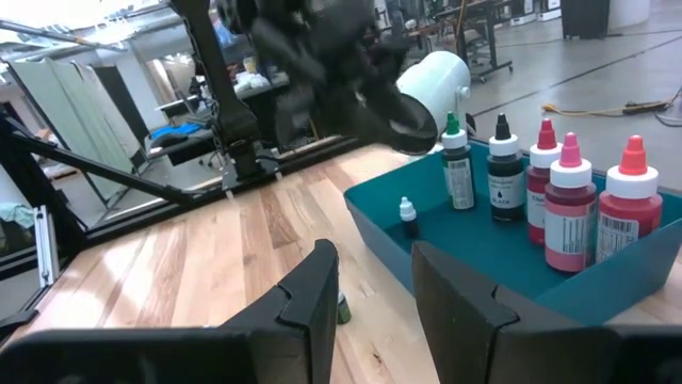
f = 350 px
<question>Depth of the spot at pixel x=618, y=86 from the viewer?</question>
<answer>It's roughly 322.9 centimetres from the lens.</answer>
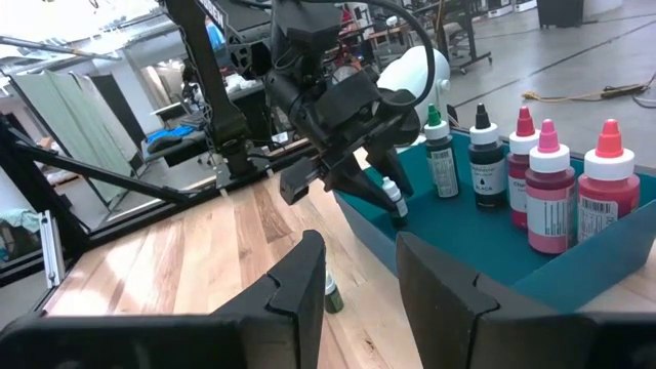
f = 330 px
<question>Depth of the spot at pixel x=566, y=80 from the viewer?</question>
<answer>It's roughly 326.9 centimetres from the lens.</answer>
